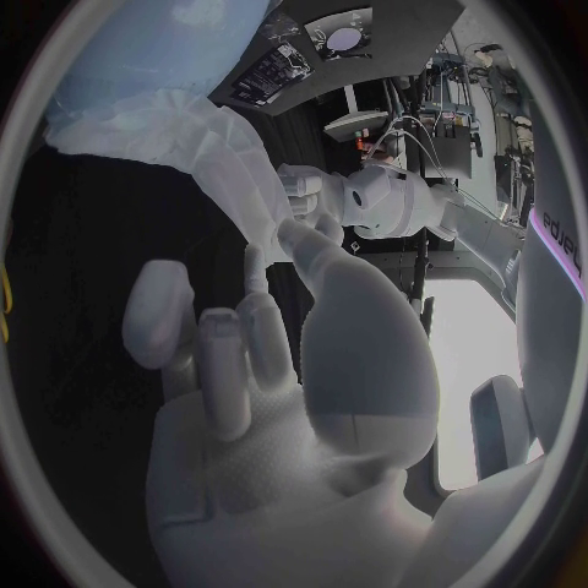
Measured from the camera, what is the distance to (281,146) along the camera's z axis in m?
1.129

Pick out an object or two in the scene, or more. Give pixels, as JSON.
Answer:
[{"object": "mask", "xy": [185, 147]}, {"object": "balloon", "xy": [159, 50]}]

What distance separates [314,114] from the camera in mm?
1817

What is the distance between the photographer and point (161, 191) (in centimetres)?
44.3

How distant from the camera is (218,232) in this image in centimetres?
70.8

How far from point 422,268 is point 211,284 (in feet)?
2.924

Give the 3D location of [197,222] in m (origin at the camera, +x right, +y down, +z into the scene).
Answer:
(-0.386, -0.241, 0.605)

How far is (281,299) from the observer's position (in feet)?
3.849

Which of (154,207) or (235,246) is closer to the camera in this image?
(154,207)

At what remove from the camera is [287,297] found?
124.8 cm

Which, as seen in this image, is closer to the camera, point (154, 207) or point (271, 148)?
point (154, 207)

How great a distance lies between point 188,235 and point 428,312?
3.022ft

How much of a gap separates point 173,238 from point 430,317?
93.9cm

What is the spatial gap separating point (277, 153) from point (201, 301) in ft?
3.416

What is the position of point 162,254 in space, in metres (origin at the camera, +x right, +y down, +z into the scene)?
(-0.456, -0.113, 0.479)

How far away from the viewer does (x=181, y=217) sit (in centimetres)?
53.5

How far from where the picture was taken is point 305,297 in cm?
156.4
